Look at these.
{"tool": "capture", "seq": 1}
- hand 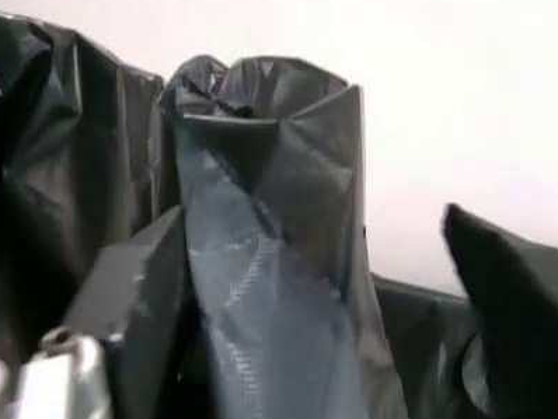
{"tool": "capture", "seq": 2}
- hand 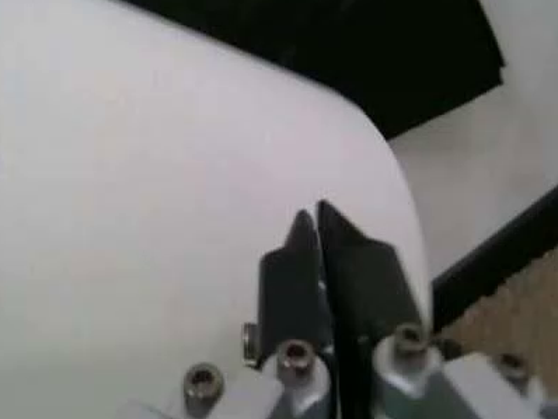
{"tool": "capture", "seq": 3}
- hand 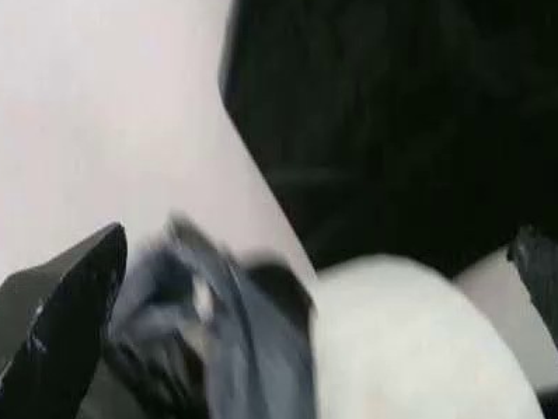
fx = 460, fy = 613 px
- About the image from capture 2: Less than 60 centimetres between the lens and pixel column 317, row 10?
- yes
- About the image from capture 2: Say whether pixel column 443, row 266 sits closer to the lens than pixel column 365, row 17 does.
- no
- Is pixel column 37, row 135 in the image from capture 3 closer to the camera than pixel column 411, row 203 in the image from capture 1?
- no
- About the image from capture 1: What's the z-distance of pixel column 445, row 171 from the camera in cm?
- 45.1 centimetres
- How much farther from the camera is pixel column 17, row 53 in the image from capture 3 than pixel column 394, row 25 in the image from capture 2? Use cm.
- 11.3 centimetres
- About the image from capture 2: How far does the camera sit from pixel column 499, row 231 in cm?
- 51.4 centimetres
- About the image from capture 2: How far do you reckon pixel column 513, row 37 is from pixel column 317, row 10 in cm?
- 19.1 centimetres
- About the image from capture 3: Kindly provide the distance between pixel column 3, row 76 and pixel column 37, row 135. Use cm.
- 5.9 centimetres
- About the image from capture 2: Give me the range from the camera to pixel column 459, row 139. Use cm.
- 47.0 centimetres
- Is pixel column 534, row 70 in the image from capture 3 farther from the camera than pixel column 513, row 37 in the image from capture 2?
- no
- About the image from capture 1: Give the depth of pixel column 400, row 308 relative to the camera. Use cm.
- 40.3 centimetres
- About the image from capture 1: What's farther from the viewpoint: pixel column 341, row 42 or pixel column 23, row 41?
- pixel column 341, row 42
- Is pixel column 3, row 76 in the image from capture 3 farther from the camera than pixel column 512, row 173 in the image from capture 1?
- yes
